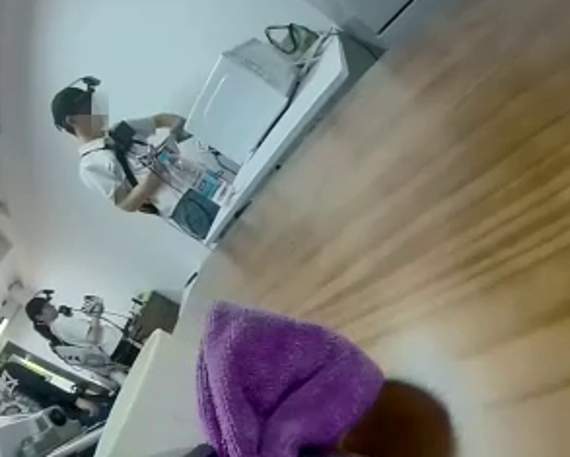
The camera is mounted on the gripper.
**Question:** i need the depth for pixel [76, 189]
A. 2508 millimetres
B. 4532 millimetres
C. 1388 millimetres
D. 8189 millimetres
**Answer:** A

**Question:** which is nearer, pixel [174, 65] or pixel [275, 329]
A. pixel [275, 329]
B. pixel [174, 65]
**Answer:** A

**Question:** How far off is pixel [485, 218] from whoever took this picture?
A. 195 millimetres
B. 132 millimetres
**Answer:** B

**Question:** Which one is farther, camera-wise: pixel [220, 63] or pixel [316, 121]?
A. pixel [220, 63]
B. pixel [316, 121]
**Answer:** A

